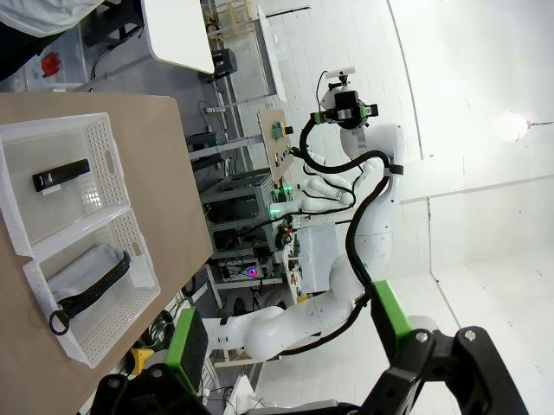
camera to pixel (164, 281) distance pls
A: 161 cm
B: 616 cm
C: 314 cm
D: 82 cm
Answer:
D
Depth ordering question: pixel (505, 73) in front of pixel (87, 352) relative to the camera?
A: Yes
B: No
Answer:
B
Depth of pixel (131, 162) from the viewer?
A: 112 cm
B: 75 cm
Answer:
B
